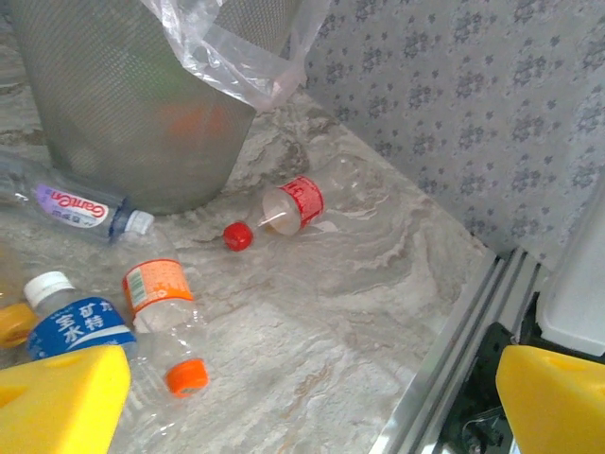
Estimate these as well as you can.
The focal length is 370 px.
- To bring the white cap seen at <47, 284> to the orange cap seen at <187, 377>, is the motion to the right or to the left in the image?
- Right.
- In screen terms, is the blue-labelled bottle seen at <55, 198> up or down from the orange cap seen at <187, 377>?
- Up.
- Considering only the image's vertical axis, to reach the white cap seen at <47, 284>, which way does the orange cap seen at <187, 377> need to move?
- Up.
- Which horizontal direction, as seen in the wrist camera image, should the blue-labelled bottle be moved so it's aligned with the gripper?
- Right.
